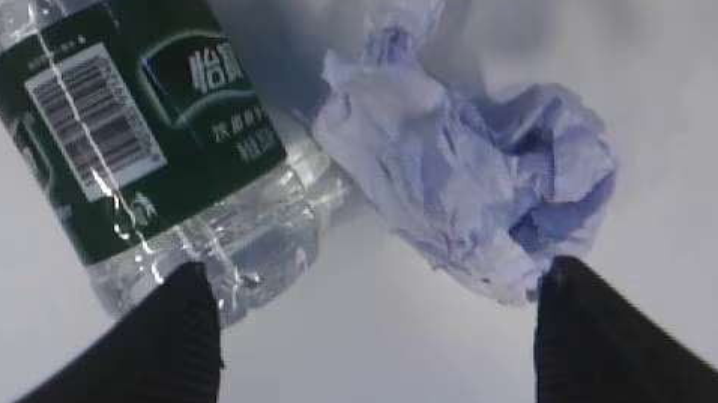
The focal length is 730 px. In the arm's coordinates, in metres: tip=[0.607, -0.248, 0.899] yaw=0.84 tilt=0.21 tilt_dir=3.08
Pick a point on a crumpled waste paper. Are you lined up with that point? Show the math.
Crumpled waste paper: pixel (473, 170)
Where the gripper would land: (392, 193)
Gap right in the picture ≈ 0.018 m
Gap up in the picture ≈ 0.004 m
Picture right, in the arm's axes = (cos(yaw), sin(yaw)) = (cos(0.84), sin(0.84)) = (0.667, 0.745)
Picture up, in the arm's axes = (-sin(yaw), cos(yaw)) = (-0.745, 0.667)
Move = gap right · picture right + gap up · picture up = 0.018 · (0.667, 0.745) + 0.004 · (-0.745, 0.667) = (0.009, 0.016) m
New position = tip + move = (0.607, -0.248) + (0.009, 0.016) = (0.616, -0.232) m
Distance to move = √(0.009² + 0.016²) = 0.018 m
Lined up (within 0.02 m)? 0.018 < 0.02, so yes
